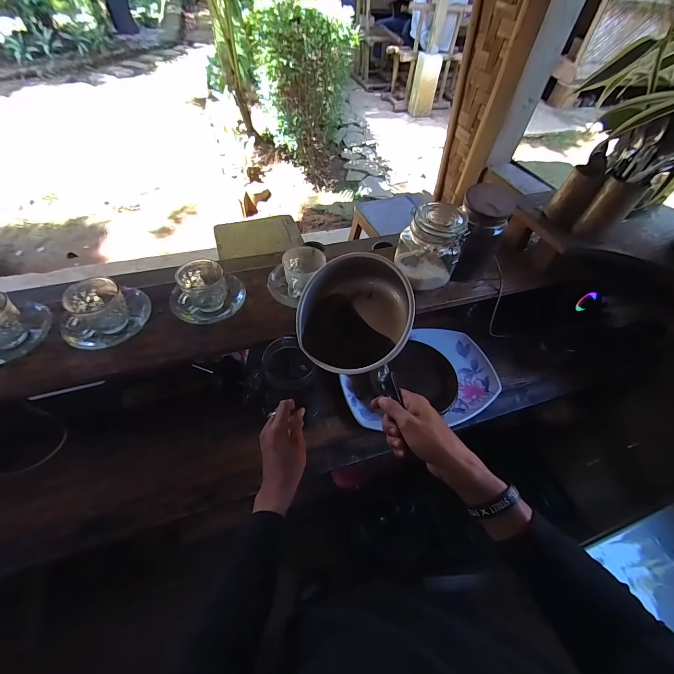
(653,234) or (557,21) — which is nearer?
(653,234)

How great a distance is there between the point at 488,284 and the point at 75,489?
895 mm

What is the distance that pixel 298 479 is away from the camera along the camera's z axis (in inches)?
18.29

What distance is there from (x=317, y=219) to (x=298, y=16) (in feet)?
4.218

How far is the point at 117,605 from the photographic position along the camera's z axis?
1.157m

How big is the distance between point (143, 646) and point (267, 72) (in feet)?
10.441

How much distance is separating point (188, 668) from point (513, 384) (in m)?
1.400

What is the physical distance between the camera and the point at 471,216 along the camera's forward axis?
60.8cm

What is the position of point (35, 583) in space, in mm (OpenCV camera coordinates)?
(-967, 793, 1027)

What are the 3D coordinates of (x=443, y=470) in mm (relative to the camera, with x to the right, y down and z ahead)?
(120, 151, 360)

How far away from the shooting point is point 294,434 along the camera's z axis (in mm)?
491

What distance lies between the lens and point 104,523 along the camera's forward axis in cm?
51.3

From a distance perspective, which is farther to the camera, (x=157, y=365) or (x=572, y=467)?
(x=572, y=467)

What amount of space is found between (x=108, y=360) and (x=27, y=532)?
28.8cm

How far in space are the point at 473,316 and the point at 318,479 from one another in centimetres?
75.4

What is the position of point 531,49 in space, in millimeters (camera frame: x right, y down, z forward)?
(560, -828, 923)

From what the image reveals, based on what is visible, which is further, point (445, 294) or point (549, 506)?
point (549, 506)

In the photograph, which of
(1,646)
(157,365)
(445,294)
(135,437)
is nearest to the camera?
(157,365)

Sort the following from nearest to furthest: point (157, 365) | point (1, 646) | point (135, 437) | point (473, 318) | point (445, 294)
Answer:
point (157, 365) < point (135, 437) < point (445, 294) < point (473, 318) < point (1, 646)

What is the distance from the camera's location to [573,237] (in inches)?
27.23

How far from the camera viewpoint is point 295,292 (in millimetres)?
622

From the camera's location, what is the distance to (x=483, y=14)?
3.517 feet

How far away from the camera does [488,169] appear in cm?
115.7
